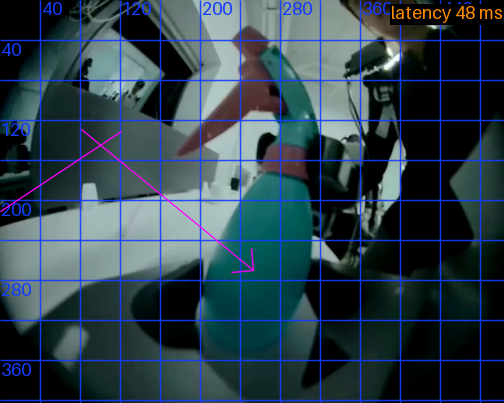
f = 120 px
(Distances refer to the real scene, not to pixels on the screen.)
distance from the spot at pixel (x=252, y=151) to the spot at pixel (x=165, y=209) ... 1944 mm
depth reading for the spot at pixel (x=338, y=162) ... 70 mm
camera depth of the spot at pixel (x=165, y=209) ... 278 mm
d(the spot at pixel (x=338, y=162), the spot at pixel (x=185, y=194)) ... 553 mm
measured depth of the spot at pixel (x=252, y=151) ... 1982 mm
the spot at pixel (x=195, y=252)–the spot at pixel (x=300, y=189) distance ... 171 mm
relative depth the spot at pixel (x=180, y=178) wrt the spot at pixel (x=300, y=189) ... 382 mm
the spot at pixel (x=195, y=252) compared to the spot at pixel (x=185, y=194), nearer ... The spot at pixel (x=195, y=252)
